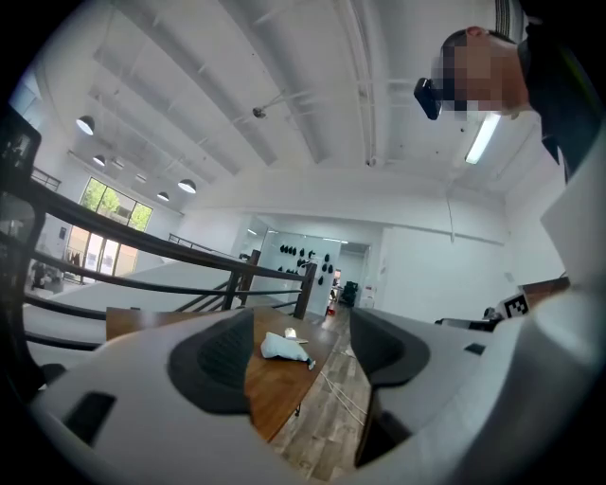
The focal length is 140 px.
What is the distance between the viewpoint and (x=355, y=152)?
8.524ft

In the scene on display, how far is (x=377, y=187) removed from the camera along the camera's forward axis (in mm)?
2392

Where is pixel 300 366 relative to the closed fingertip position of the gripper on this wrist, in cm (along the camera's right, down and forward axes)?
(-1.7, 40.1, 30.3)

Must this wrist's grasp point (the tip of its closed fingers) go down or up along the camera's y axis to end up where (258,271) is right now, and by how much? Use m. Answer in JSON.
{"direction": "down", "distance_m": 0.218}

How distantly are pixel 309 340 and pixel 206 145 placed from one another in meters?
4.791

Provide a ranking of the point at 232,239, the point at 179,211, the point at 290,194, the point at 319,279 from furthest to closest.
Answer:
the point at 179,211, the point at 319,279, the point at 232,239, the point at 290,194

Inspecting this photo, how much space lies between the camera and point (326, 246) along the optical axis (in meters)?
4.482

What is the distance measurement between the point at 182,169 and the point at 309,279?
18.366ft

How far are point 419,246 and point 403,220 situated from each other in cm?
49.8

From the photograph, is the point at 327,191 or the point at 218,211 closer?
the point at 327,191

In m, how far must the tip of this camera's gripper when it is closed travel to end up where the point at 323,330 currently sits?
0.912

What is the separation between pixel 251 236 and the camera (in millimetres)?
4897

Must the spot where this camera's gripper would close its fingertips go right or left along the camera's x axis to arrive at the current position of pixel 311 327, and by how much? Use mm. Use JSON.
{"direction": "right", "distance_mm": 44}

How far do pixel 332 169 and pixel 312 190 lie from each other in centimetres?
69.1

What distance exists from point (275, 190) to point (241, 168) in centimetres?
187.2

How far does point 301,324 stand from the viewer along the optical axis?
856 millimetres

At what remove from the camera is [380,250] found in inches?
142.36

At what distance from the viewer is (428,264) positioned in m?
1.741

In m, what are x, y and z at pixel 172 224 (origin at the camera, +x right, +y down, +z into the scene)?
(-5.486, -0.661, 4.754)

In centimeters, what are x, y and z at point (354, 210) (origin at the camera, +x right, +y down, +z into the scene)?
(91.0, -51.2, 240.9)

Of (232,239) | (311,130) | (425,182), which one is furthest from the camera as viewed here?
(232,239)

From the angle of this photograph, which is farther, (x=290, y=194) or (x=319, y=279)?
(x=319, y=279)

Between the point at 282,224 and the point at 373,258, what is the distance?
317.2cm

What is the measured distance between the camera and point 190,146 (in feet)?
9.733

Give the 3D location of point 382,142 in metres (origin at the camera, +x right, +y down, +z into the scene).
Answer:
(1.324, -1.633, 1.939)

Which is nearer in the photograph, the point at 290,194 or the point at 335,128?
the point at 335,128

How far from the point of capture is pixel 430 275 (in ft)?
5.539
